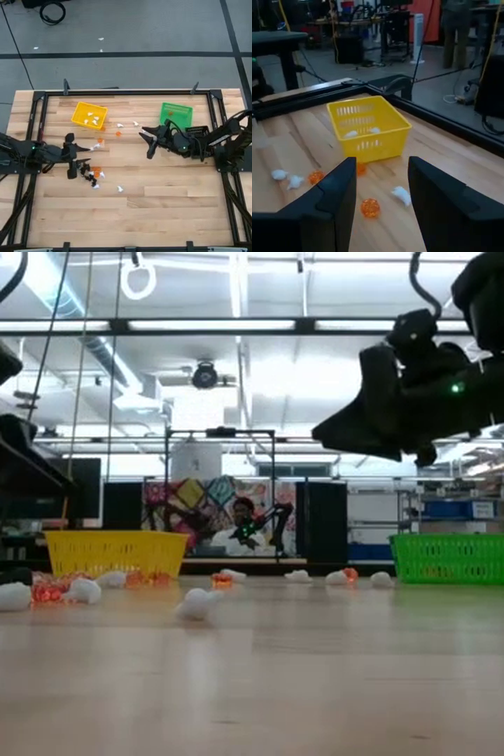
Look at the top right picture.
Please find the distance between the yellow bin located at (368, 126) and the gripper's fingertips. It's 35.4 cm.
